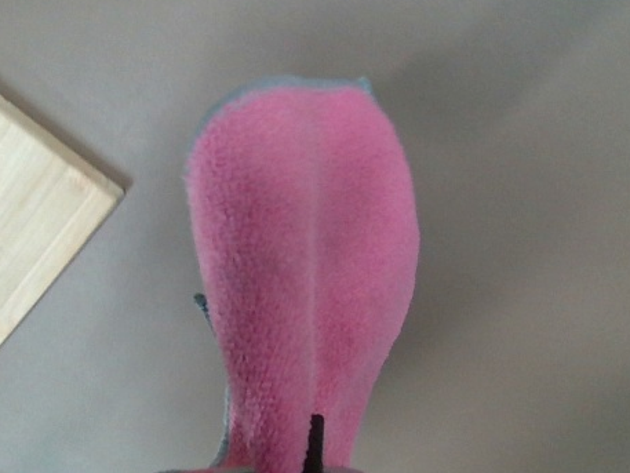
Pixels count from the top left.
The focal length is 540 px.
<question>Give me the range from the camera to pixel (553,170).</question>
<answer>37.4 cm</answer>
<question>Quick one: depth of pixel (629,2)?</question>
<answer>31.7 cm</answer>
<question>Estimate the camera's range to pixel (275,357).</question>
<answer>12.8 cm</answer>
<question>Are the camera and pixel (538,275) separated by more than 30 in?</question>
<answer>Nope</answer>
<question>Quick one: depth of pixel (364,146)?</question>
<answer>17.4 cm</answer>
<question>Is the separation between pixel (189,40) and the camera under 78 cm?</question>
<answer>Yep</answer>
